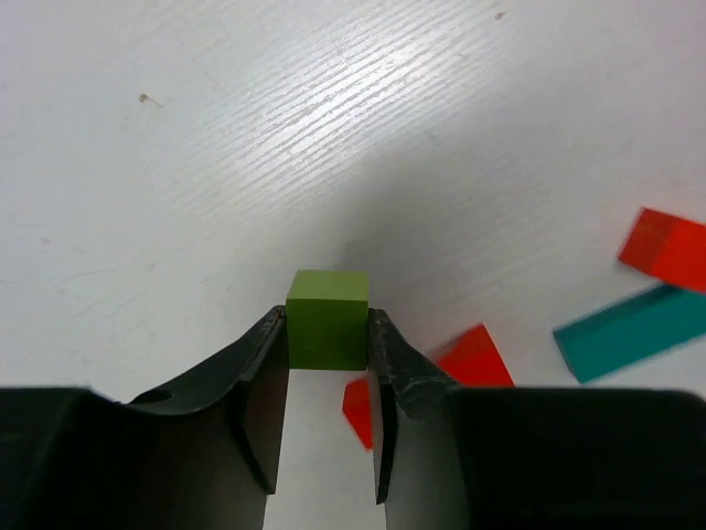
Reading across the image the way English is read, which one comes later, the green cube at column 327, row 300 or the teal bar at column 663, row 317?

the teal bar

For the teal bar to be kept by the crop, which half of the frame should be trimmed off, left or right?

left

